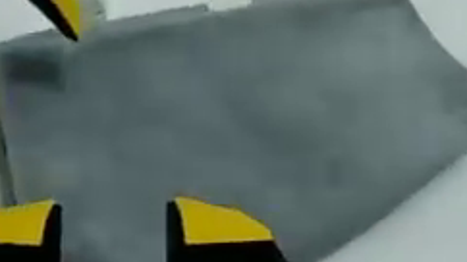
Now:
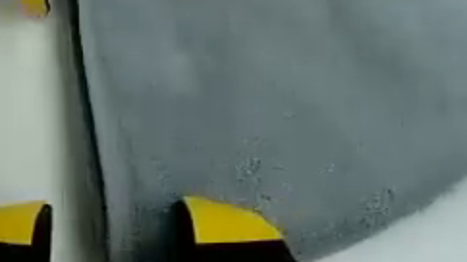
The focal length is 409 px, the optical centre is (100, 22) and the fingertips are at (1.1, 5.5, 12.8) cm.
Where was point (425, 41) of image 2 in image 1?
[337, 104]
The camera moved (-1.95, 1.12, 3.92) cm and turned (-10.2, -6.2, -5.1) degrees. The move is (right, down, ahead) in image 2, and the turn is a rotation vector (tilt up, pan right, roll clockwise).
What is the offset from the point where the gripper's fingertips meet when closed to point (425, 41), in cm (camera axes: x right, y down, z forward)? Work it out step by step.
Same point in image 1: (337, 104)
Lens distortion: too large to triangulate
Estimated depth ≈ 16.5 cm
Right of the camera ≈ 17.2 cm
Down from the camera ≈ 1.0 cm
From the fingertips = (right, down, depth) - fingertips = (17.2, 1.0, 16.5) - (1.1, 5.5, 12.8) = (16.1, -4.5, 3.7) cm
Is that point where the fingertips would close? no
